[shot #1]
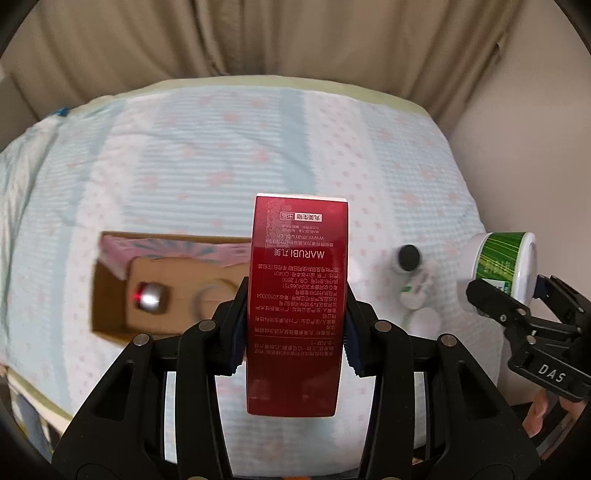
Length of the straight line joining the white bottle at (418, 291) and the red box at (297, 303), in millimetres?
~390 mm

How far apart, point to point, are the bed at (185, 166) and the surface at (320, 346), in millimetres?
Best guess: 505 mm.

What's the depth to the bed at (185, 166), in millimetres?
468 mm or so.

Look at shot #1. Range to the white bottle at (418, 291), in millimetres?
Looks like 381 mm.

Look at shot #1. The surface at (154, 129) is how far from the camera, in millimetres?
I'd say 502 mm.

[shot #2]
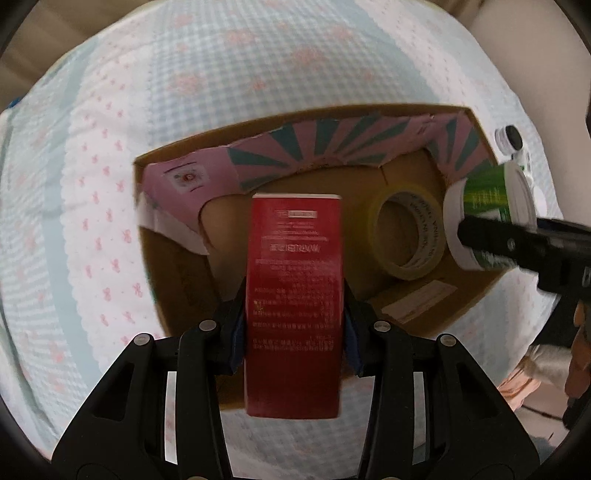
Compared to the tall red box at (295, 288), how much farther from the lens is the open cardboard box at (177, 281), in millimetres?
54 mm more distance.

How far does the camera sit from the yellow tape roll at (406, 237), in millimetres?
Somewhere near 236 mm.

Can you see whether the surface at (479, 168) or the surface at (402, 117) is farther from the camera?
The surface at (479, 168) sits farther back.

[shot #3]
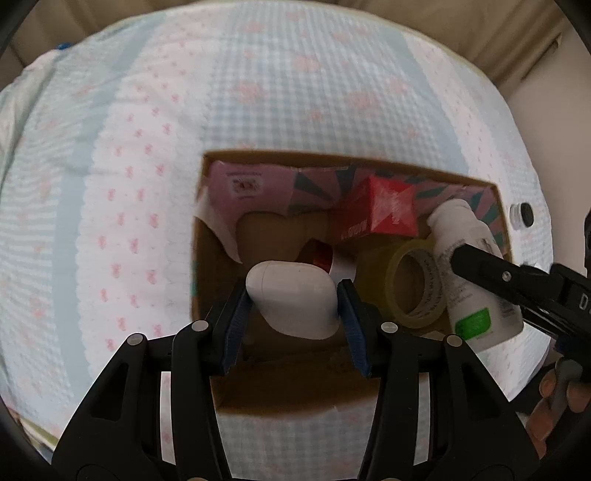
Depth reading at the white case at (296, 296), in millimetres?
Depth: 99 mm.

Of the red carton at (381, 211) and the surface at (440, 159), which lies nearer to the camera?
The red carton at (381, 211), I think.

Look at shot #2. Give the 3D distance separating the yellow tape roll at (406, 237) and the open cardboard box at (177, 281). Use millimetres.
Roughly 229 mm.

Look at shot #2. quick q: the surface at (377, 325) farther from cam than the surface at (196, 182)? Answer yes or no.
No.

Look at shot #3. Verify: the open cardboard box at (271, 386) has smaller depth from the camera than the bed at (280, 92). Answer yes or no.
Yes.

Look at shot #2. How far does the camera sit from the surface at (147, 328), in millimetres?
Around 189 mm.

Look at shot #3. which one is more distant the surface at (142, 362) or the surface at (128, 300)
That's the surface at (128, 300).

